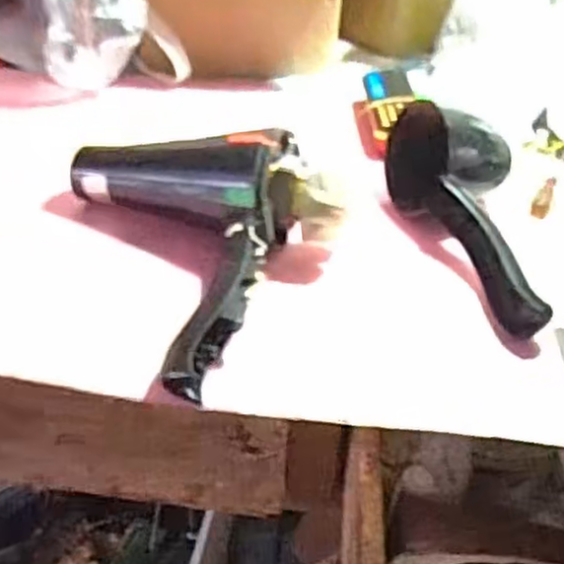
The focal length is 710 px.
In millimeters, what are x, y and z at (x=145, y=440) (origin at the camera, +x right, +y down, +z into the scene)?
(-103, 119, 537)

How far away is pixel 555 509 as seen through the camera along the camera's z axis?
53.7 cm

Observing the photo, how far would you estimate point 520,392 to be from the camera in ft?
1.423

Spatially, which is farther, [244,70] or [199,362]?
[244,70]

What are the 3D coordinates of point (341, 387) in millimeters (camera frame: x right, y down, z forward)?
(37, 65, 442)

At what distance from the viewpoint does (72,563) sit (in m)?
0.874

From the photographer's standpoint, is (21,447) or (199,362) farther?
(21,447)

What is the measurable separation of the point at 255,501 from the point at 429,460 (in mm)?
142

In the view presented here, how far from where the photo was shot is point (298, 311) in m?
0.478

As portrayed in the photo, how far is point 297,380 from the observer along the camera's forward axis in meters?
0.441

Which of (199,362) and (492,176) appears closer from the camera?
(199,362)

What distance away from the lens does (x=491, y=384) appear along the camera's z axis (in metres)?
0.441

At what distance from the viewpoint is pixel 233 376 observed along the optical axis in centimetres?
43.4

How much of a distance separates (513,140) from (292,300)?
0.321 meters

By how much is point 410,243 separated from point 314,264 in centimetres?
7.9

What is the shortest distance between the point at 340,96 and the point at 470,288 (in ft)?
1.089

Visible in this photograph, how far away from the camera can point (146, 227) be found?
1.727ft

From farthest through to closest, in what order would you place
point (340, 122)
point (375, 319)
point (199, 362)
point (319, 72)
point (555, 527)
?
point (319, 72) → point (340, 122) → point (555, 527) → point (375, 319) → point (199, 362)

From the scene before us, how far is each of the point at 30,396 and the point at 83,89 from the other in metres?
0.316

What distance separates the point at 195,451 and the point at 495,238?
26.6 centimetres

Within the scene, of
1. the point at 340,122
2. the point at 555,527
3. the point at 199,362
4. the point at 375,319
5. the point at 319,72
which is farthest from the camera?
the point at 319,72

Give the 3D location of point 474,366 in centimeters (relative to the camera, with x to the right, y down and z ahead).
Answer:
(12.1, 5.3, 45.1)

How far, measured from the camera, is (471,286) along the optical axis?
1.621 ft
